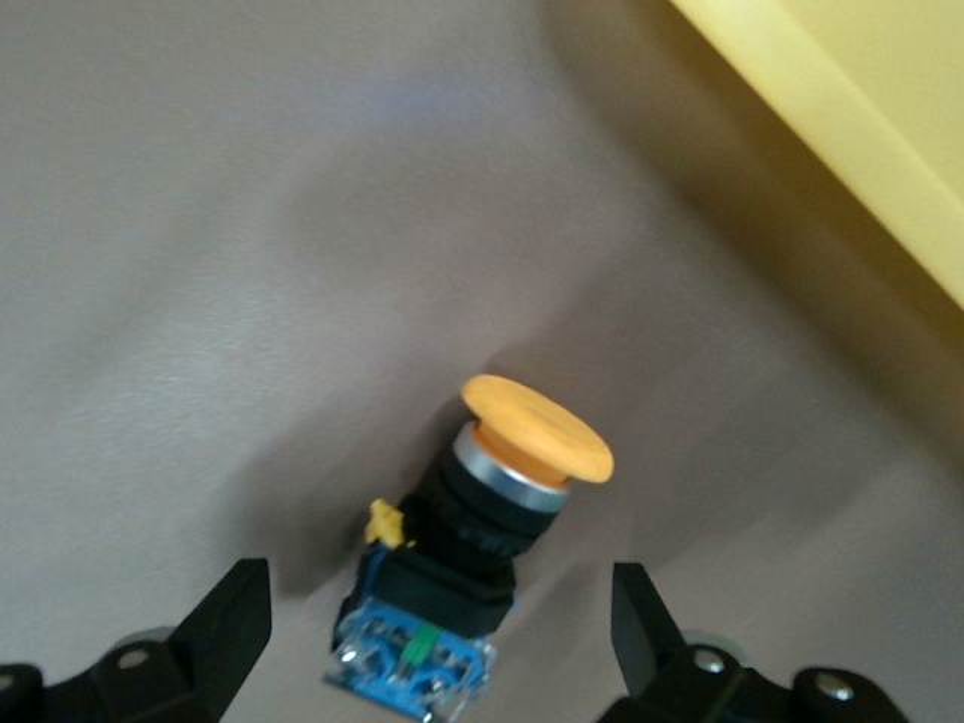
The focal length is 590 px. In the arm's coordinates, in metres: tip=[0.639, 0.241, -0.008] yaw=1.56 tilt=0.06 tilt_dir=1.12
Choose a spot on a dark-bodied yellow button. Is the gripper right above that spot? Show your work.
Dark-bodied yellow button: at (506, 490)
Spot straight below the gripper: (447, 576)
Offset right in the image ~ 0.014 m
Offset up in the image ~ 0.037 m
Image right, in the arm's axes = (cos(yaw), sin(yaw)) = (cos(1.56), sin(1.56)) = (0.011, 1.000)
Image up, in the arm's axes = (-sin(yaw), cos(yaw)) = (-1.000, 0.011)
Move = offset right * image right + offset up * image up = 0.014 * (0.011, 1.000) + 0.037 * (-1.000, 0.011) = (-0.037, 0.014) m
Goal = tip + move = (0.639, 0.241) + (-0.037, 0.014) = (0.602, 0.255) m
Distance to move = sqrt((-0.037)**2 + 0.014**2) = 0.040 m
Lined up (within 0.02 m)? 0.040 >= 0.02, so no
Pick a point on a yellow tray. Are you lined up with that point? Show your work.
Yellow tray: at (845, 136)
Spot straight below the gripper: (447, 576)
Offset right in the image ~ 0.083 m
Offset up in the image ~ 0.111 m
Image right, in the arm's axes = (cos(yaw), sin(yaw)) = (cos(1.56), sin(1.56)) = (0.011, 1.000)
Image up, in the arm's axes = (-sin(yaw), cos(yaw)) = (-1.000, 0.011)
Move = offset right * image right + offset up * image up = 0.083 * (0.011, 1.000) + 0.111 * (-1.000, 0.011) = (-0.110, 0.084) m
Goal = tip + move = (0.639, 0.241) + (-0.110, 0.084) = (0.529, 0.325) m
Distance to move = sqrt((-0.110)**2 + 0.084**2) = 0.138 m
Lined up (within 0.02 m)? 0.138 >= 0.02, so no
